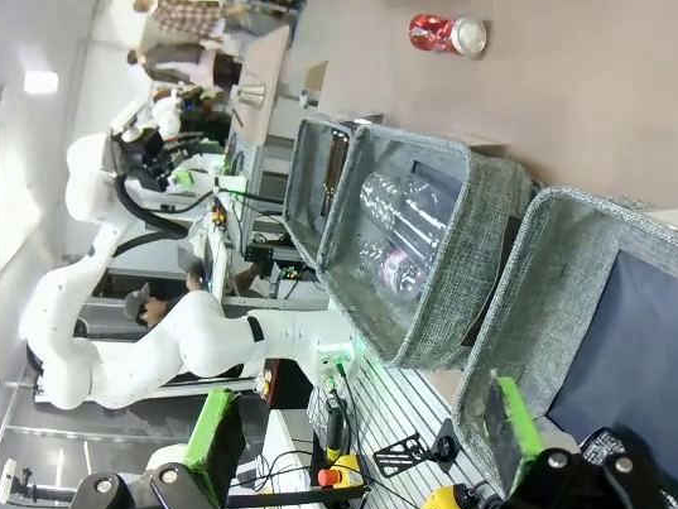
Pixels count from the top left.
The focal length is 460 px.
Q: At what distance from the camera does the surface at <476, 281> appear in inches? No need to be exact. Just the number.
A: 15
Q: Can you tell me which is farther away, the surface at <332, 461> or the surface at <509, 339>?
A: surface at <332, 461>
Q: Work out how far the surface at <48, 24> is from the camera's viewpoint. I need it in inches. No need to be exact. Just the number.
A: 129
